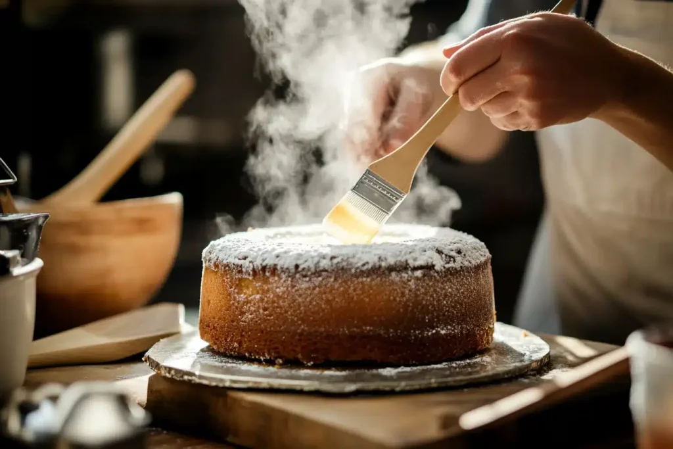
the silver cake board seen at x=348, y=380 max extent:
10.4 inches
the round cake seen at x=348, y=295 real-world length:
7.9 inches
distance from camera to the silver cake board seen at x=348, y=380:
27.5 inches
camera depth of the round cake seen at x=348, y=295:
28.7 inches
